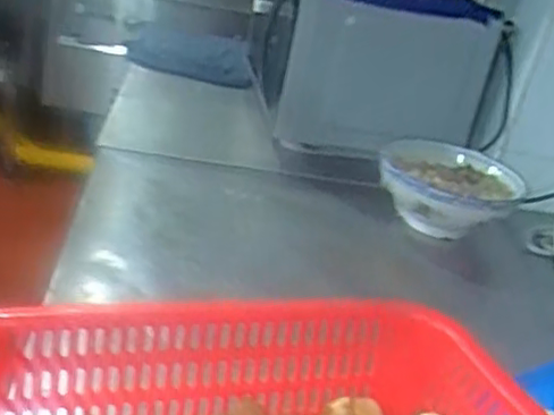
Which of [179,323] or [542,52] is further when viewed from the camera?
[542,52]

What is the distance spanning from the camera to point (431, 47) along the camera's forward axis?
3.820 ft

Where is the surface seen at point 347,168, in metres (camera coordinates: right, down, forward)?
(0.117, -0.064, 1.217)

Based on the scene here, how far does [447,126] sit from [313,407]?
2.645 ft

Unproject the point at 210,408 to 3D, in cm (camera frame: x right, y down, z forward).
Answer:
(-5.1, 15.4, 56.4)

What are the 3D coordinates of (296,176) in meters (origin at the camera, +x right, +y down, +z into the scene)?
(0.032, -0.050, 1.195)

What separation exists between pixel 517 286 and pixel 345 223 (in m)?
0.27

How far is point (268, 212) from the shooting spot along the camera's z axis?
1128mm

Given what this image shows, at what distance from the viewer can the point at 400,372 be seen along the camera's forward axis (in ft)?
1.99

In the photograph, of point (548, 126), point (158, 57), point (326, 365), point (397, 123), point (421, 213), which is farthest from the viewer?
point (158, 57)

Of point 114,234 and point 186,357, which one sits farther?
point 114,234

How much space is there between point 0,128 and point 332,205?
1877 millimetres

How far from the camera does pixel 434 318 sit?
59.5cm

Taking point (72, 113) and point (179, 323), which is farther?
point (72, 113)

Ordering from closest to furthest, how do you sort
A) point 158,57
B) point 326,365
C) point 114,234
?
point 326,365 < point 114,234 < point 158,57

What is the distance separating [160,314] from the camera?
541mm

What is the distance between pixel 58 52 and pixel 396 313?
231.7 cm

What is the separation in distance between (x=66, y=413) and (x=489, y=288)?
719 millimetres

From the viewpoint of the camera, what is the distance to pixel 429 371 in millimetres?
591

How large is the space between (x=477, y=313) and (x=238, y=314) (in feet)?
2.04

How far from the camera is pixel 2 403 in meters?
0.51

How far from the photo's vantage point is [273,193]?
46.34 inches

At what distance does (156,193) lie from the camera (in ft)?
3.51
